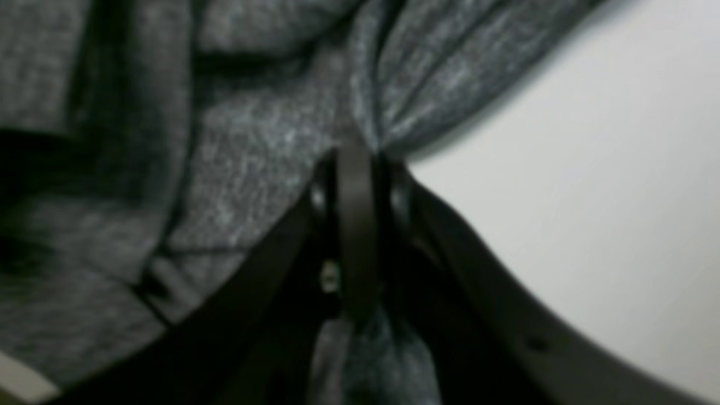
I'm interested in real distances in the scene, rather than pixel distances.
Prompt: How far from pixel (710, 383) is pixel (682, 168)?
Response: Around 6.3 centimetres, point to point.

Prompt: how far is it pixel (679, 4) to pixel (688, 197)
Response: 5.0 centimetres or so.

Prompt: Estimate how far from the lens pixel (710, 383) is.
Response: It's about 10.9 centimetres away.

